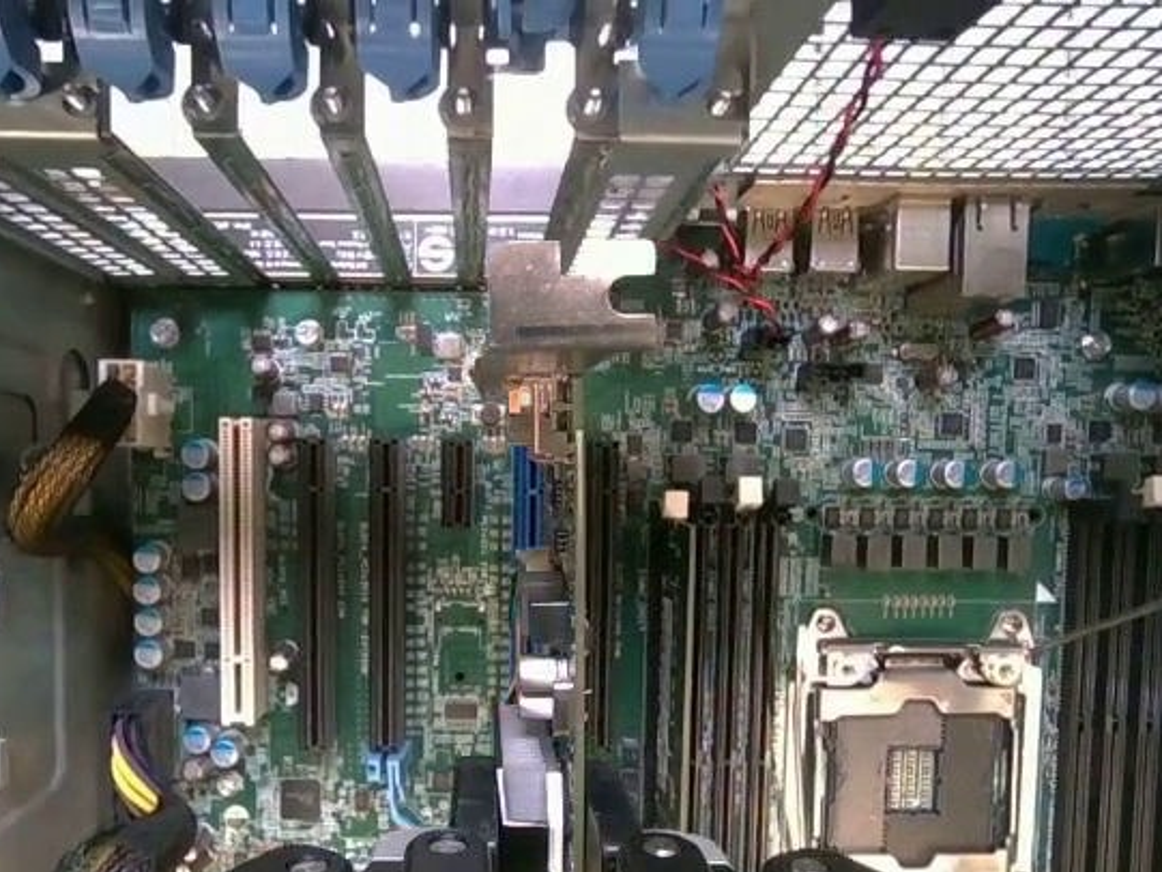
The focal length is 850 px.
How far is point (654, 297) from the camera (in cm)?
24.1
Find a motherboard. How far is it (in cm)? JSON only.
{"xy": [825, 499], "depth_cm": 24.5}
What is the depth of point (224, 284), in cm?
23.5
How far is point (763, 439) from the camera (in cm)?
24.4
